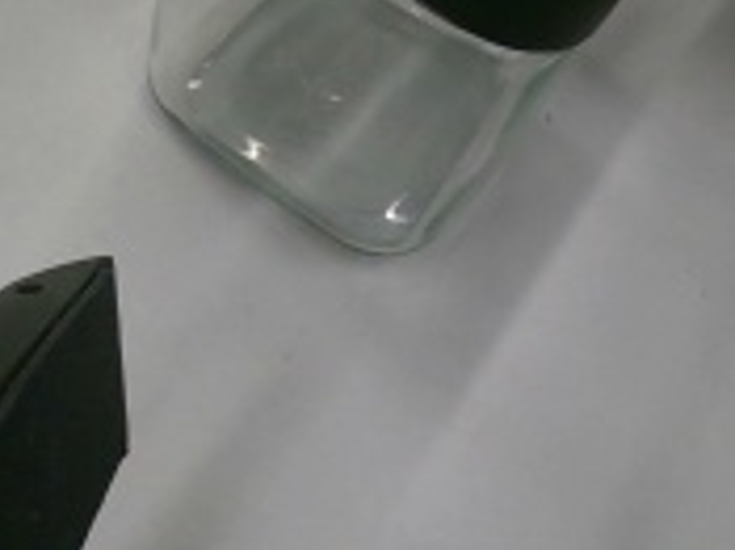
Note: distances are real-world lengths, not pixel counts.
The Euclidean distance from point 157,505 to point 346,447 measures 3.6 centimeters.
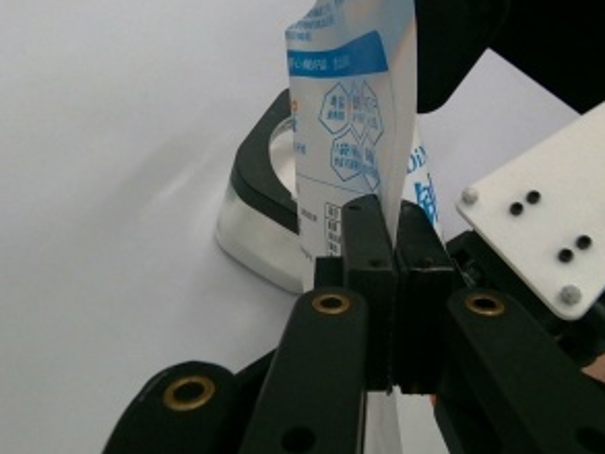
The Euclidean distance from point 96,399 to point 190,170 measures 13.7 centimeters.
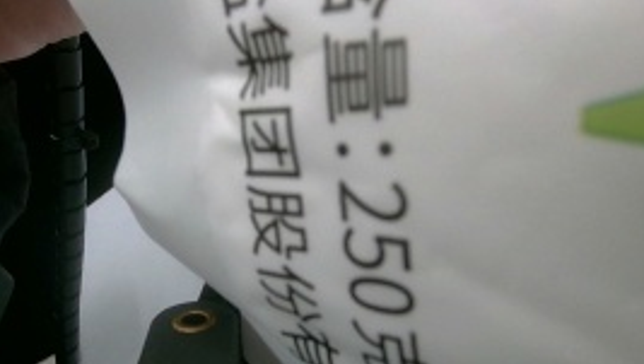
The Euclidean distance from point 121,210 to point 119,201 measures 1.4 centimeters.
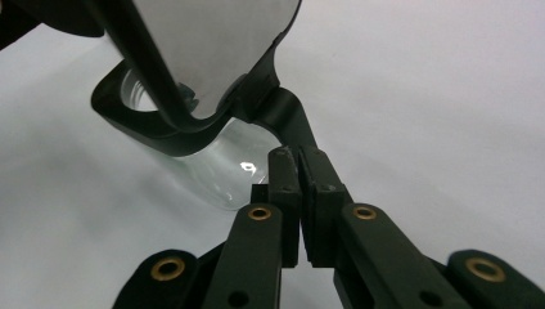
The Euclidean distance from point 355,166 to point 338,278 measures 10.5 centimeters.
